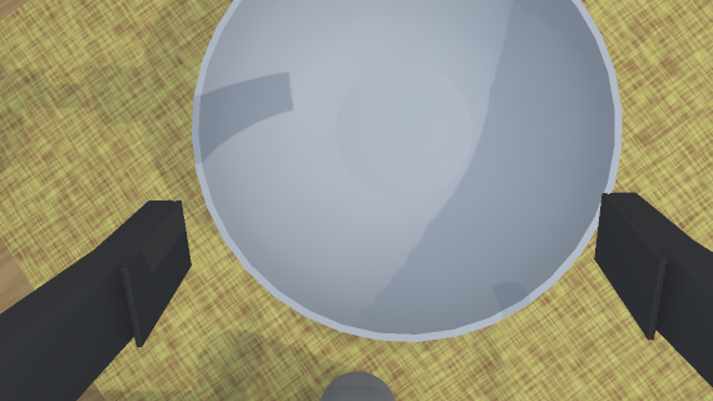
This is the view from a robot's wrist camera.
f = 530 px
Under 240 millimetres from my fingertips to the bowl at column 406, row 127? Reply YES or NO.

YES.

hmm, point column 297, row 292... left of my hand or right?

left

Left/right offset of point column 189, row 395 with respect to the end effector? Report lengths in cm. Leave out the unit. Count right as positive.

-10.6

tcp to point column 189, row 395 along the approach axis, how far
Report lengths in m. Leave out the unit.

0.108

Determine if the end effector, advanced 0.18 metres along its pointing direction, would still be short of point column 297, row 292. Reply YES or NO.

NO.

